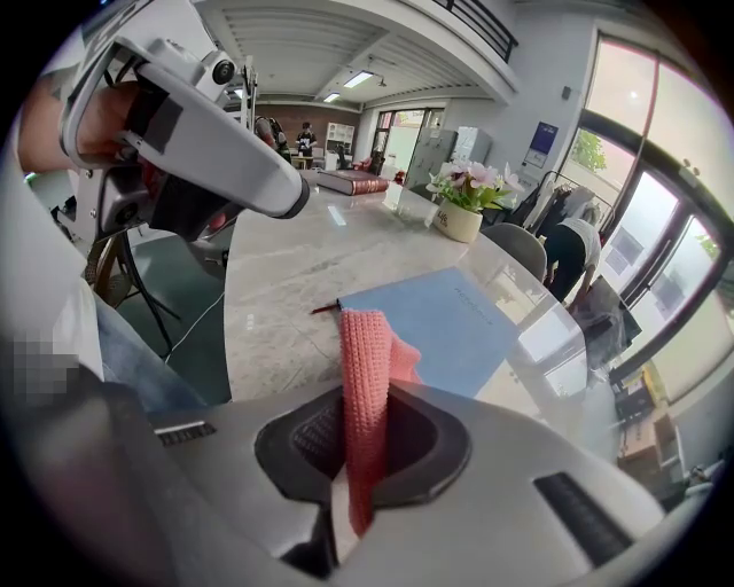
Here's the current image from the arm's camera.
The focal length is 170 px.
camera to the pink cloth seen at x=365, y=380 distance pls
[a] 7.3 centimeters
[b] 3.8 centimeters
=> a
Does the gap between the lens and pixel x=243, y=310 exceed 9 centimeters?
[a] Yes
[b] No
=> a
How far off is pixel x=385, y=304 from the pink cloth seen at x=365, y=380?
[a] 24.0 centimeters
[b] 11.7 centimeters
=> b
What distance is pixel x=387, y=231 from the camera at?
[a] 34.6 centimeters
[b] 67.3 centimeters
=> a
Can you tell if pixel x=450, y=384 is closer to the camera than pixel x=385, y=304?
[a] No
[b] Yes
=> b
How do pixel x=240, y=244 and pixel x=309, y=208 compare, which is closer to the camera?
[a] pixel x=240, y=244
[b] pixel x=309, y=208
=> a
Distance from camera to pixel x=384, y=166: does it exceed 300 centimeters?
[a] No
[b] Yes
=> b
What is the true 3D distance from pixel x=309, y=208 to pixel x=384, y=166?
[a] 525.4 centimeters
[b] 248.1 centimeters
=> a
